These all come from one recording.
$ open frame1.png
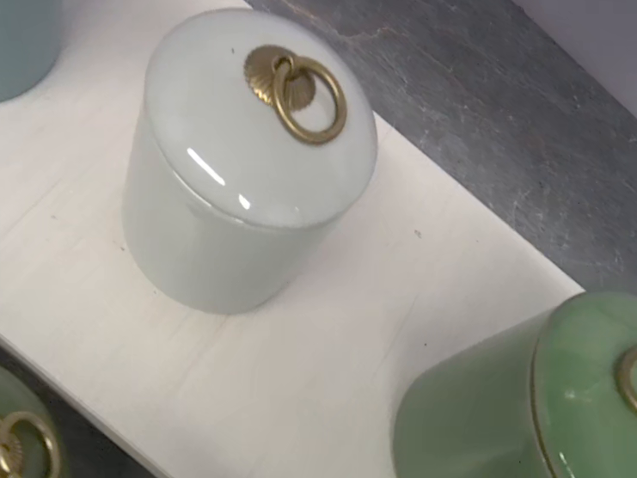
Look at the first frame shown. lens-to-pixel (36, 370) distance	7.7 inches
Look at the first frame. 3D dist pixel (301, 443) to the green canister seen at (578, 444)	3.9 inches
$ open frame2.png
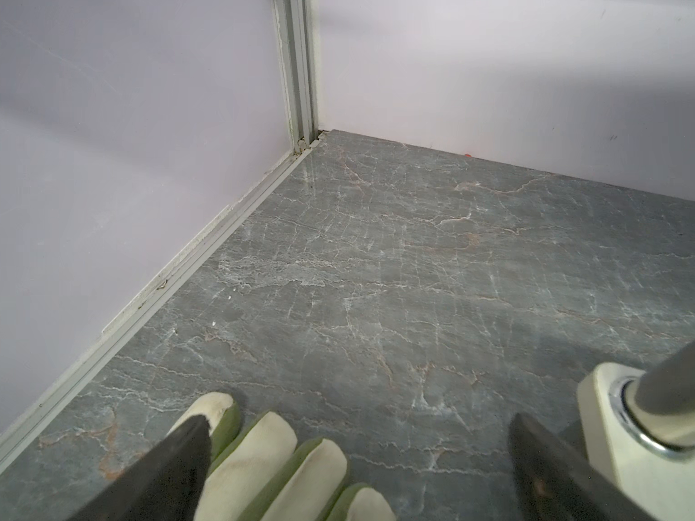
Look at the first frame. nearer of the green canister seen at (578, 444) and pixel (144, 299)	the green canister seen at (578, 444)
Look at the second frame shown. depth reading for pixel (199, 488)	3.6 inches
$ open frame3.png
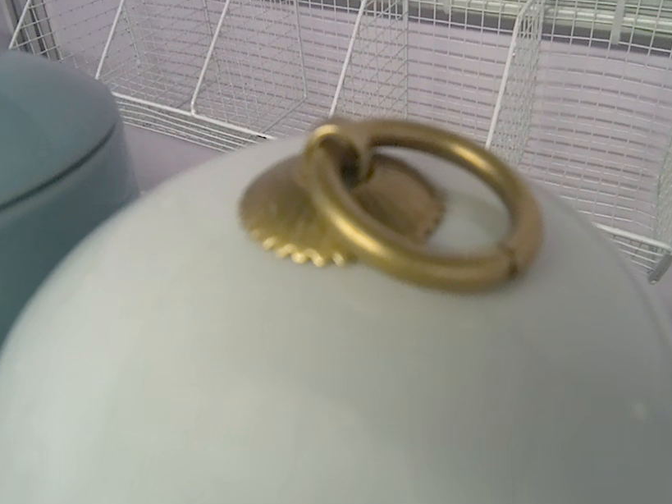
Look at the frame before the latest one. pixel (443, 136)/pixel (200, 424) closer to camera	pixel (200, 424)
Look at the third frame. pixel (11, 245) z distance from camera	3.7 inches
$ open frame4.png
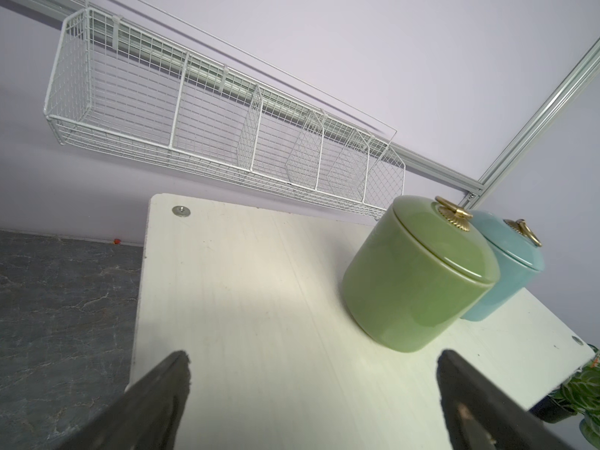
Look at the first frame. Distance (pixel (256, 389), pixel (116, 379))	2.1 inches
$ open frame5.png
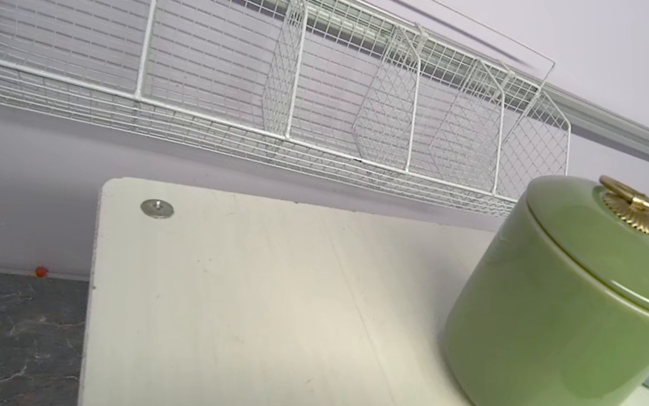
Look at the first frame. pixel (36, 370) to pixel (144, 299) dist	1.8 inches
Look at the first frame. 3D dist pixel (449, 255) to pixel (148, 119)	7.0 inches
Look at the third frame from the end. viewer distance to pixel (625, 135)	15.3 inches
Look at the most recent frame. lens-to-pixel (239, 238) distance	8.4 inches
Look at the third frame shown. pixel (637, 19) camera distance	13.2 inches
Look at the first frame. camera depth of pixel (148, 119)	6.5 inches
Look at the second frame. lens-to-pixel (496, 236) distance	11.6 inches
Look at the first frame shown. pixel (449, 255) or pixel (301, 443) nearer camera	pixel (301, 443)
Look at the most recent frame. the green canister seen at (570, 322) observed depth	5.7 inches
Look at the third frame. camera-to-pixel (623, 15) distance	13.3 inches
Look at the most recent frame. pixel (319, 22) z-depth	20.1 inches
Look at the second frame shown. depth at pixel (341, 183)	14.1 inches
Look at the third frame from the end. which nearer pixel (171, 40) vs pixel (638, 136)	pixel (638, 136)
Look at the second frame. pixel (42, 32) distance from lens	7.6 inches
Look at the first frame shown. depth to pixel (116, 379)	7.9 inches
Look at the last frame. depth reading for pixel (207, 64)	20.5 inches
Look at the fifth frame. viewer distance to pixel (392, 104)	22.8 inches
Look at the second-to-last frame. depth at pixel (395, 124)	22.6 inches
